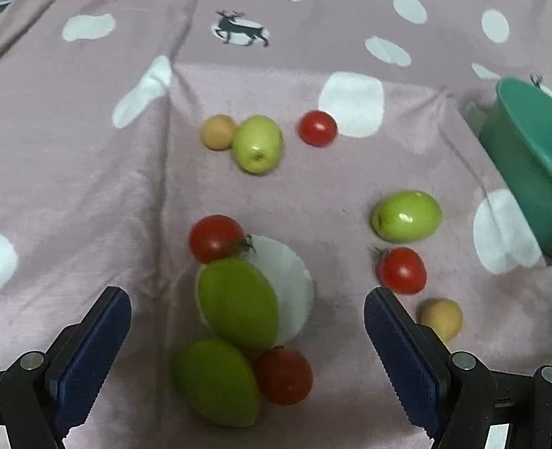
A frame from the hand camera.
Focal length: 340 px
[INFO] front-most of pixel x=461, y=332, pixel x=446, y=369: Pixel x=446, y=369.
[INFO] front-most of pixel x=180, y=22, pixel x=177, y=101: Pixel x=177, y=101.
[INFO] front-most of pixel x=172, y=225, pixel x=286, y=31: Pixel x=172, y=225.
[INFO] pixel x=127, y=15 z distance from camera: 13.3 inches.
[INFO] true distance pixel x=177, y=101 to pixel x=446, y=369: 9.7 inches.
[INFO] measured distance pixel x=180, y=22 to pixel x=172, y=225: 10.7 inches.
